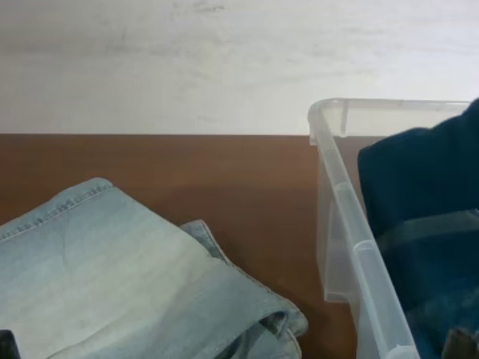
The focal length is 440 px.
[INFO] the sweater at (475, 186) left/right of gripper: right
[INFO] tool tip to the sweater at (475, 186) along axis: 6 in
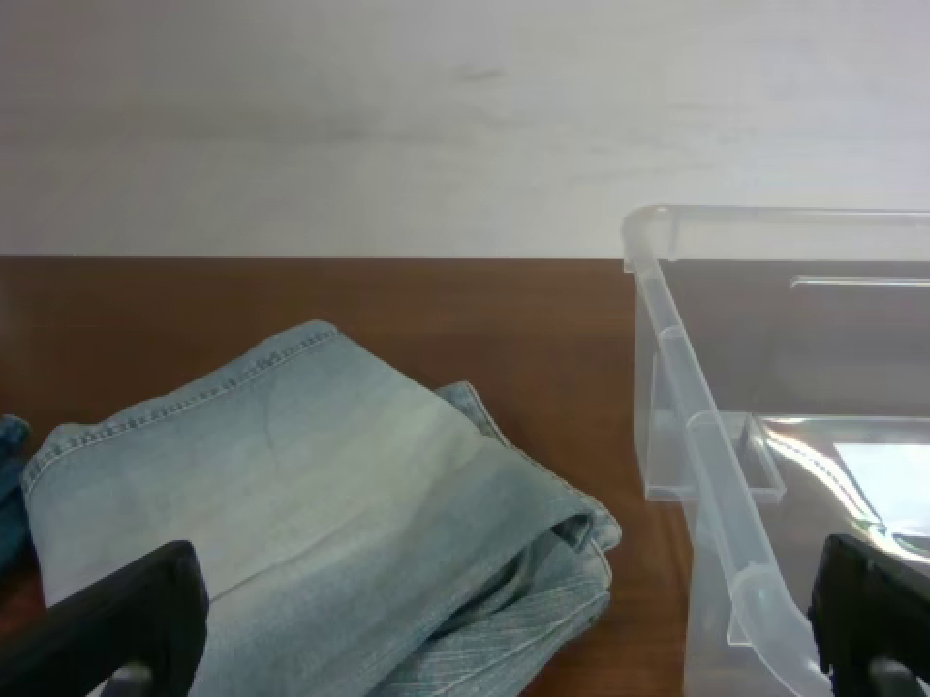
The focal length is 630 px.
[INFO] the light jeans at (281, 506) left/right of gripper: left
[INFO] tool tip to the light jeans at (281, 506) along axis: 7 in
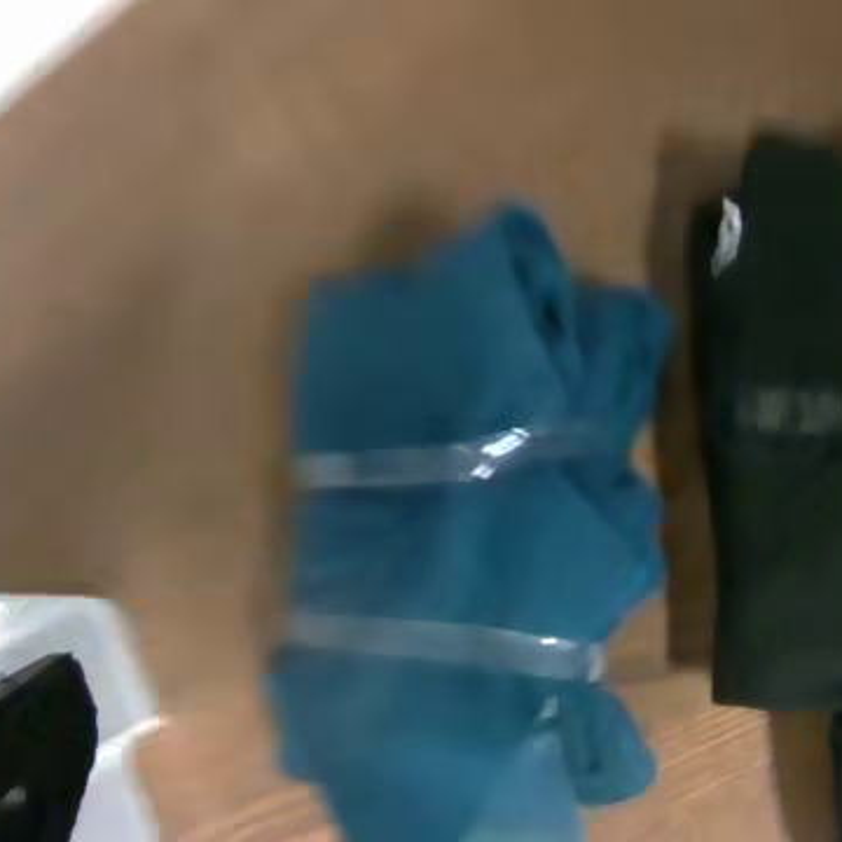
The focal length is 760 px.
[INFO] tool tip to the folded blue garment at (459, 539) along axis: 5 in
